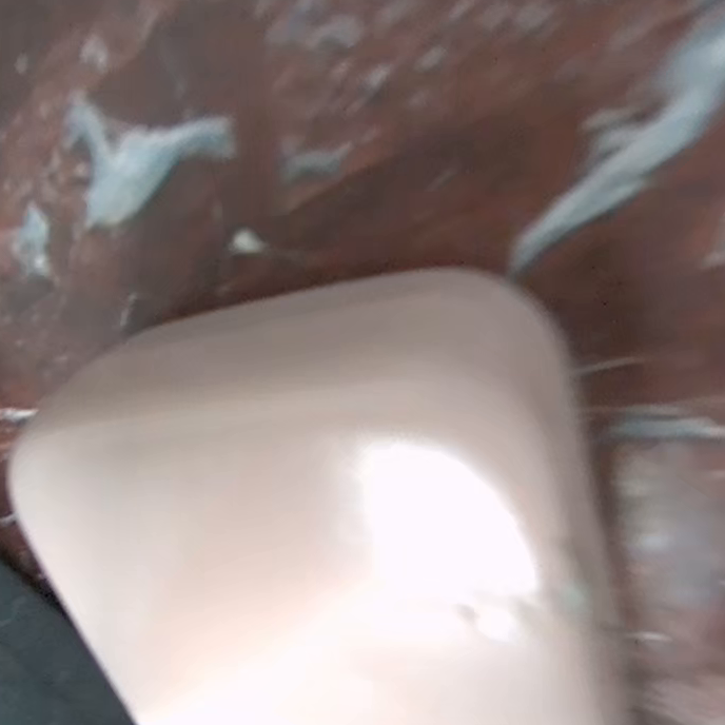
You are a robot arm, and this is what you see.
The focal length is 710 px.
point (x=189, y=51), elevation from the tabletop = 0.000 m
